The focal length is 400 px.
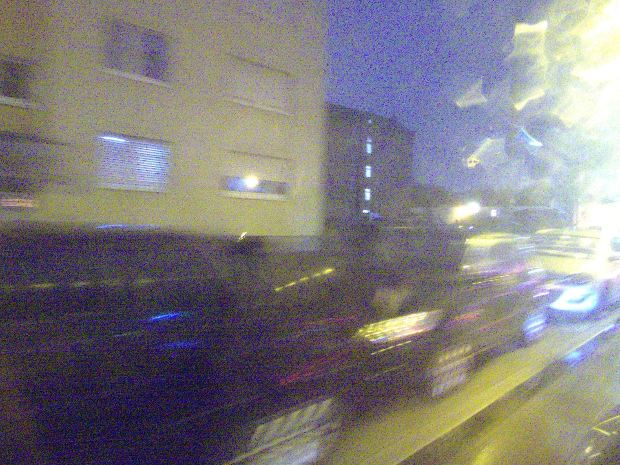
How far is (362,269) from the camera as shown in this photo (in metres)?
4.34

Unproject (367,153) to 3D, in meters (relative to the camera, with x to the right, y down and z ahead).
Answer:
(9.37, -12.70, 67.99)

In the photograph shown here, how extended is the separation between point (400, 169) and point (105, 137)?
68.7m

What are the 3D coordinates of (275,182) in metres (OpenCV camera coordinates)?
(-1.16, -1.61, 13.39)

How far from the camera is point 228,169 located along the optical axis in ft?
39.9

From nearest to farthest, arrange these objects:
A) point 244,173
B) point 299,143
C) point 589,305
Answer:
point 589,305
point 244,173
point 299,143

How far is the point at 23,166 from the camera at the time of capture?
8896mm

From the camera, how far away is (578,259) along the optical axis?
730 centimetres

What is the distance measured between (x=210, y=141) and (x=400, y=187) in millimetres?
65997

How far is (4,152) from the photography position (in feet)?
24.6

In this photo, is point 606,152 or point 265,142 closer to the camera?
point 265,142

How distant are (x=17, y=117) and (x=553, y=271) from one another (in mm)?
11305

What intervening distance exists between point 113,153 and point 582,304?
1038 cm

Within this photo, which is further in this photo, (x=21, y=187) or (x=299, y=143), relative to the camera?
(x=299, y=143)

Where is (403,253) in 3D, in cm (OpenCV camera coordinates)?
(129, 28, 576)

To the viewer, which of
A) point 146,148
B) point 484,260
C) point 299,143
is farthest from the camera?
point 299,143

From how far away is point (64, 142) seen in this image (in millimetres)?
9127

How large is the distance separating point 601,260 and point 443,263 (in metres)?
3.72

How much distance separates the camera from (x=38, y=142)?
786 centimetres

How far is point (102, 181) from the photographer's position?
9707mm

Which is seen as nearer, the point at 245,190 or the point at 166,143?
the point at 166,143

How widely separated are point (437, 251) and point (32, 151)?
786 centimetres

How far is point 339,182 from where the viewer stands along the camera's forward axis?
65119 mm
